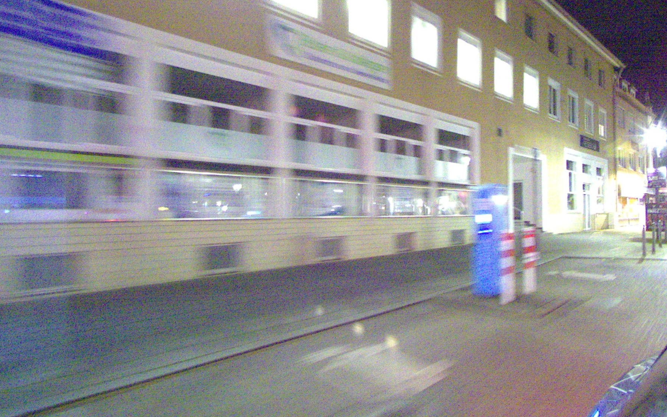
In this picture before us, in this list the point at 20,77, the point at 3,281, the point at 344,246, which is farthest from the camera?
the point at 344,246

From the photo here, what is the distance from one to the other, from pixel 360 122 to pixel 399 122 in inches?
99.8

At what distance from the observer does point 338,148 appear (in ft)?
32.6

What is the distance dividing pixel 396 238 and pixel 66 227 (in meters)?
8.53

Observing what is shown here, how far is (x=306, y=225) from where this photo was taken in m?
9.10

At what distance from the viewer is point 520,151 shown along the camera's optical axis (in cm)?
1653

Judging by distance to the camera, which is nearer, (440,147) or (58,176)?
(58,176)

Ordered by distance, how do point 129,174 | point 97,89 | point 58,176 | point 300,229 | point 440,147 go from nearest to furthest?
point 97,89
point 58,176
point 129,174
point 300,229
point 440,147

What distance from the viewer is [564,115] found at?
19.9 meters

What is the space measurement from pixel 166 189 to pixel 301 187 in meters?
3.20

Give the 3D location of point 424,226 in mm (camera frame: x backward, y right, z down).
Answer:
(-12130, 2934, 547)

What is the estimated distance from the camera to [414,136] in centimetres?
1316

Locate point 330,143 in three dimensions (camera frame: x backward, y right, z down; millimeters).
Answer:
(-12005, -91, -2012)

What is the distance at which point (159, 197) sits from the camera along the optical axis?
674 centimetres

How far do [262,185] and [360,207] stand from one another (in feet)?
10.1

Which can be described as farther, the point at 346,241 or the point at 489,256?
the point at 346,241

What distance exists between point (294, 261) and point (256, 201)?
164cm

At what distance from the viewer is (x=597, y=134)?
75.9 feet

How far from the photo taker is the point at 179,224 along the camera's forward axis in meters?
7.18

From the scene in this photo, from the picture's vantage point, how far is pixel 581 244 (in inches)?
536

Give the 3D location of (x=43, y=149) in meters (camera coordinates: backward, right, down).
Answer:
(-5.71, -4.55, -0.89)

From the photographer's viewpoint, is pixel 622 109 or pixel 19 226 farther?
pixel 622 109

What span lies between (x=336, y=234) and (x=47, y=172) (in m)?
6.18
